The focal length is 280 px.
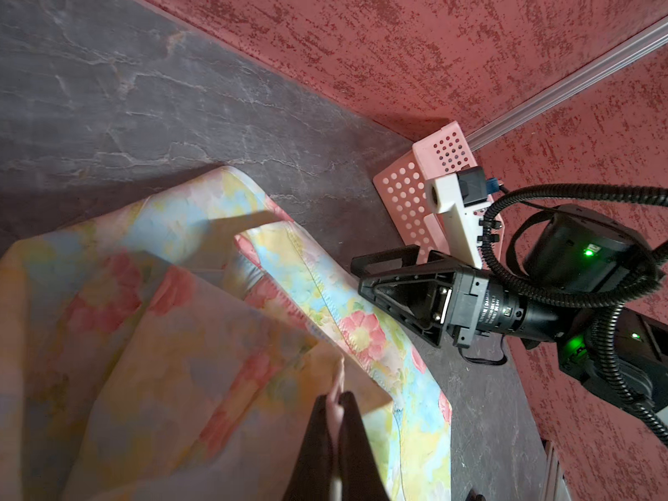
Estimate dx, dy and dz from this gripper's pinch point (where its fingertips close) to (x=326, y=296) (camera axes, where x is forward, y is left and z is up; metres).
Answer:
(0.134, 0.007, 0.014)

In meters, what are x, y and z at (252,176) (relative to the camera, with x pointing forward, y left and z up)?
(0.276, 0.080, 0.068)

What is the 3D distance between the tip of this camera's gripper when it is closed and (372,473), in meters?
0.033

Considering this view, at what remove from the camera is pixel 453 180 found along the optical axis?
25.4 centimetres

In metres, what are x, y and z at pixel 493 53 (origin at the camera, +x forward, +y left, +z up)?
(0.472, -0.269, 0.312)

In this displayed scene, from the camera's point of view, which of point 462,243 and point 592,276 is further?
point 462,243

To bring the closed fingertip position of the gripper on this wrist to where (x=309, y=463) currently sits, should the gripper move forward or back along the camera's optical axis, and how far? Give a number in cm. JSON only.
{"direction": "back", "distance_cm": 2.9}

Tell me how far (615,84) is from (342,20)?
638mm

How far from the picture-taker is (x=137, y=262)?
0.175 metres

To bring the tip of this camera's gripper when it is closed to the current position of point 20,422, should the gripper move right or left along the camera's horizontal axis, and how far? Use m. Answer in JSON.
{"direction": "left", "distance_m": 0.146}

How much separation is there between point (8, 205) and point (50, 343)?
74 millimetres

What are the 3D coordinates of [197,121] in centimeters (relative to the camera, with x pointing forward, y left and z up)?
(25.1, 12.2, 10.8)

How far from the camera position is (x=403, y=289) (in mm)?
250

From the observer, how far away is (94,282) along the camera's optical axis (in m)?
0.162

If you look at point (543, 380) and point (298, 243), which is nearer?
point (298, 243)

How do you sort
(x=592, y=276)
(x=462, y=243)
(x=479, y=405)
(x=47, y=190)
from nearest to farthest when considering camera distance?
(x=47, y=190), (x=592, y=276), (x=462, y=243), (x=479, y=405)

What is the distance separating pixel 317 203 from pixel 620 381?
0.312 meters

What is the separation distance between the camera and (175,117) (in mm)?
237

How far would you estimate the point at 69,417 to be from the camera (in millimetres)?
143

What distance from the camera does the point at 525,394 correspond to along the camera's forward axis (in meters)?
0.664

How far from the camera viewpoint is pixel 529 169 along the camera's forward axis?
0.695 m

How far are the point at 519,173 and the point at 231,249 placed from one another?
2.495 ft

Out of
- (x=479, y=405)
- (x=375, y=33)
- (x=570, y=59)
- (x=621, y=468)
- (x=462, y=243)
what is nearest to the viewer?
(x=462, y=243)

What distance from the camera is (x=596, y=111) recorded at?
61.0 centimetres

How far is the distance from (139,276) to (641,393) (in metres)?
0.378

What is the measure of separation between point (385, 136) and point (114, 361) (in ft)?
1.674
